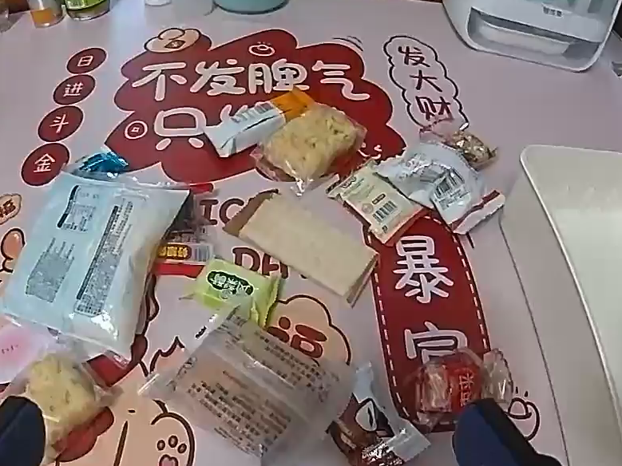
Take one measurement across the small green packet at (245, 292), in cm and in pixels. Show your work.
Actual size ≈ 6.3 cm
Endpoints: (199, 275), (274, 303)
Size in pixels = √((274 - 199)² + (303 - 275)²) = 80 px
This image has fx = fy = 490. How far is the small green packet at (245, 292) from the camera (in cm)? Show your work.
Distance = focal length × actual size / size in pixels = 490 × 6.3 / 80 = 38.6 cm
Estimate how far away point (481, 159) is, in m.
0.448
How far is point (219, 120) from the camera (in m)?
0.519
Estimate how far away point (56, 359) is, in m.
0.339
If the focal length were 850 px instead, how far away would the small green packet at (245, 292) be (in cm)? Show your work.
Distance = focal length × actual size / size in pixels = 850 × 6.3 / 80 = 66.9 cm
